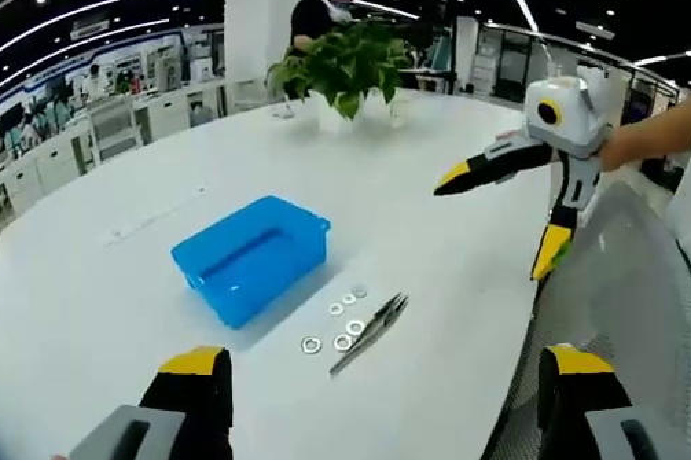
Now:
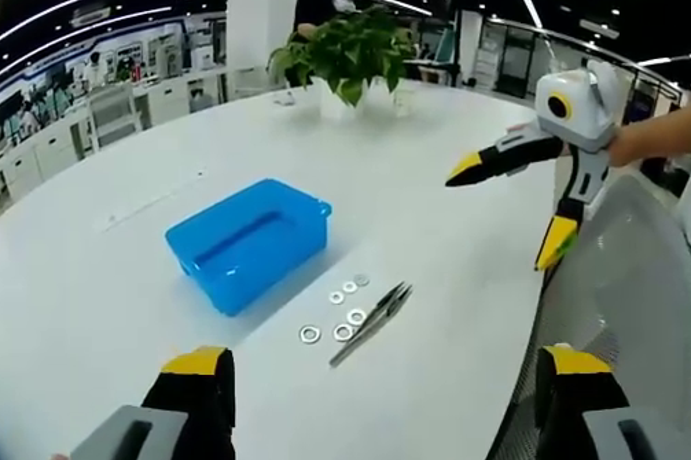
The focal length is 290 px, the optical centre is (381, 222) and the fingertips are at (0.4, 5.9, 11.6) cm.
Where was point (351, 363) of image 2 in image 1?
[350, 372]
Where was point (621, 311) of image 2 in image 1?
[614, 317]
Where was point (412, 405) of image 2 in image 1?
[408, 412]
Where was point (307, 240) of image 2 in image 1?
[306, 255]
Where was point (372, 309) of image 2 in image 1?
[370, 320]
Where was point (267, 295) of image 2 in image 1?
[270, 308]
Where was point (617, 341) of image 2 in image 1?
[612, 345]
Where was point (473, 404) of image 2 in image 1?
[466, 411]
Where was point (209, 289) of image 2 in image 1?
[214, 302]
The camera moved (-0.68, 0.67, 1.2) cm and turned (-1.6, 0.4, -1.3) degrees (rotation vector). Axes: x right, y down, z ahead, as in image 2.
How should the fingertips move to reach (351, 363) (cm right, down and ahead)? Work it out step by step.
Match in image 1: (350, 372)
Lens distortion: too large to triangulate
Estimated depth ≈ 22.5 cm
Right of the camera ≈ -2.6 cm
Down from the camera ≈ 12.0 cm
Offset = (right, down, depth) - fingertips = (-2.6, 12.0, 22.5) - (0.4, 5.9, 11.6) = (-3.0, 6.1, 10.9) cm
Would closing now pinch that exact spot? no
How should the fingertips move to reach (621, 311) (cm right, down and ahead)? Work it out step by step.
Match in image 1: (614, 317)
Lens distortion: too large to triangulate
Estimated depth ≈ 20.9 cm
Right of the camera ≈ 24.5 cm
Down from the camera ≈ 9.0 cm
Offset = (right, down, depth) - fingertips = (24.5, 9.0, 20.9) - (0.4, 5.9, 11.6) = (24.1, 3.1, 9.3) cm
Would closing now pinch that exact spot? no
